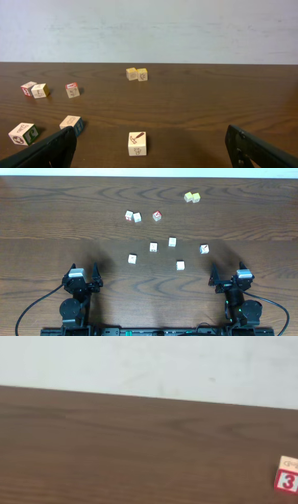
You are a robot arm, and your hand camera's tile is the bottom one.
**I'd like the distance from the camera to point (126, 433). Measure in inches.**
19.7 in

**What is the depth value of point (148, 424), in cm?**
52.8 cm

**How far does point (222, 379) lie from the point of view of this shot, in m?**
0.583 m

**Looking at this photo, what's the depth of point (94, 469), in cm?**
41.7 cm

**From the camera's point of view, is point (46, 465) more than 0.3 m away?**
yes

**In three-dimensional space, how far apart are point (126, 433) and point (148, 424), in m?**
0.045 m

